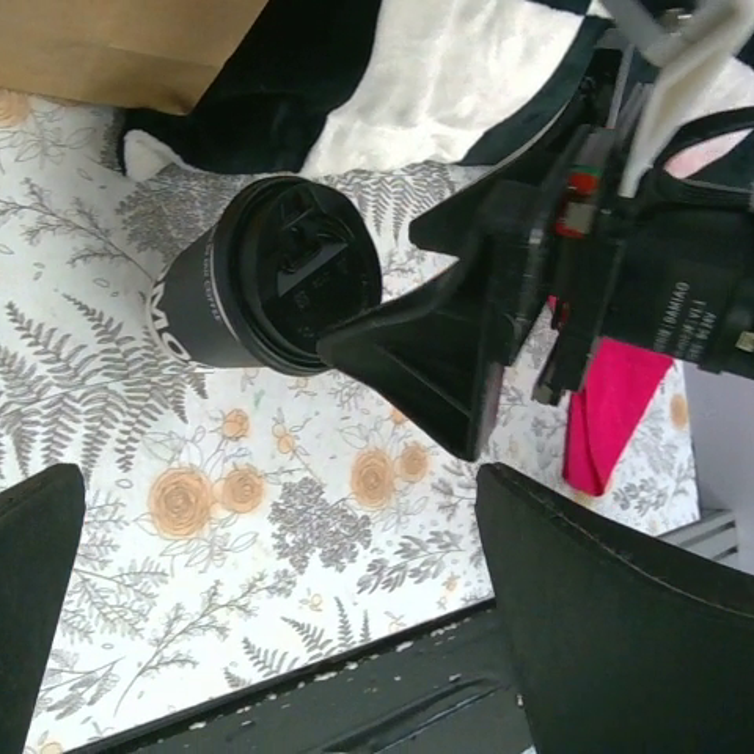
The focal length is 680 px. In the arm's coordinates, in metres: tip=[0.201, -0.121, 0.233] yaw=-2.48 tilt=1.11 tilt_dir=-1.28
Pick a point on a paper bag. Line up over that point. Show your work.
Paper bag: pixel (129, 54)
Where the gripper would land: (13, 465)
Offset right in the image ≈ 0.026 m
Offset up in the image ≈ 0.193 m
Image right, in the arm's axes = (cos(yaw), sin(yaw)) = (cos(-2.48), sin(-2.48)) = (-0.789, -0.614)
Image up, in the arm's axes = (-sin(yaw), cos(yaw)) = (0.614, -0.789)
Move = offset right · image right + offset up · image up = 0.026 · (-0.789, -0.614) + 0.193 · (0.614, -0.789) = (0.098, -0.168) m
Target = tip + move = (0.201, -0.121) + (0.098, -0.168) = (0.299, -0.289) m
Length of the move = √(0.098² + (-0.168)²) = 0.194 m
Lined up before moving (within 0.02 m)? 0.194 ≥ 0.02, so no
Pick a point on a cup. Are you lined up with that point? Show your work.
Cup: pixel (277, 274)
Where the gripper would land: (13, 465)
Offset right in the image ≈ 0.079 m
Offset up in the image ≈ 0.085 m
Image right, in the arm's axes = (cos(yaw), sin(yaw)) = (cos(-2.48), sin(-2.48)) = (-0.789, -0.614)
Image up, in the arm's axes = (-sin(yaw), cos(yaw)) = (0.614, -0.789)
Move = offset right · image right + offset up · image up = 0.079 · (-0.789, -0.614) + 0.085 · (0.614, -0.789) = (-0.010, -0.116) m
Target = tip + move = (0.201, -0.121) + (-0.010, -0.116) = (0.191, -0.237) m
Length of the move = √((-0.010)² + (-0.116)²) = 0.116 m
Lined up (within 0.02 m)? 0.116 ≥ 0.02, so no
